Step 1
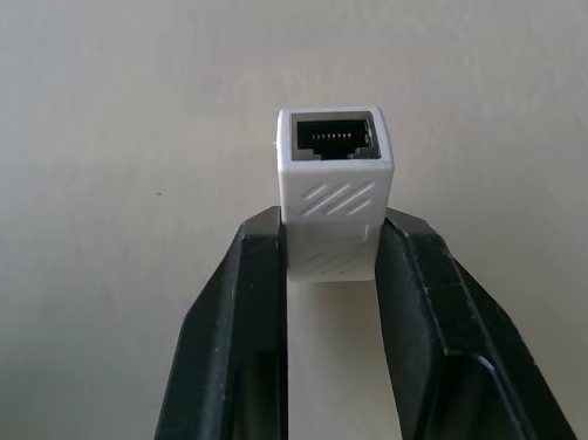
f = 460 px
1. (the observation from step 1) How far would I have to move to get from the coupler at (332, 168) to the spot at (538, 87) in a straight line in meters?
0.085 m
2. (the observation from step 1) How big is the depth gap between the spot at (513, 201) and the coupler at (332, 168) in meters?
0.035 m
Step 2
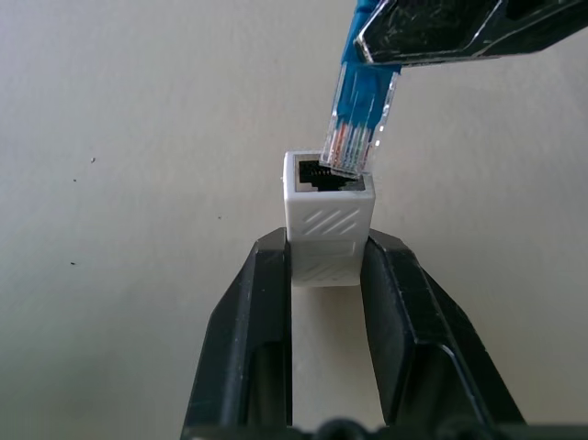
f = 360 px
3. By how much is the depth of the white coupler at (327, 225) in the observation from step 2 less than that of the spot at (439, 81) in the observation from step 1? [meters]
0.044 m
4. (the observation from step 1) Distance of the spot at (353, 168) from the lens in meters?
0.081 m
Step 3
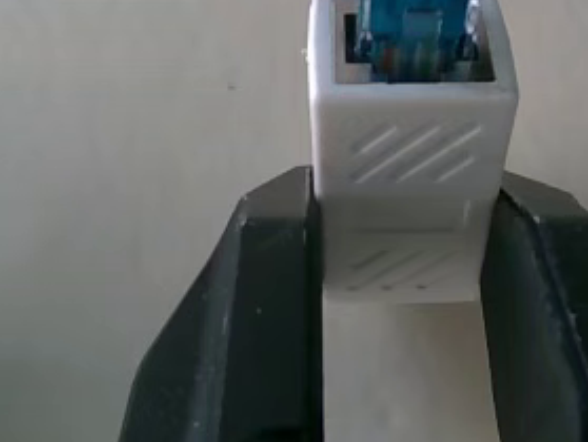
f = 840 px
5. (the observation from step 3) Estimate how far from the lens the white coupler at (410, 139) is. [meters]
0.083 m
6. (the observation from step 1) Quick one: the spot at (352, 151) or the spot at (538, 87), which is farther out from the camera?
the spot at (538, 87)
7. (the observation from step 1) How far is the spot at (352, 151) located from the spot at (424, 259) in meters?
0.024 m
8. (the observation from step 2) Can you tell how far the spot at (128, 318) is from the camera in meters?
0.107 m
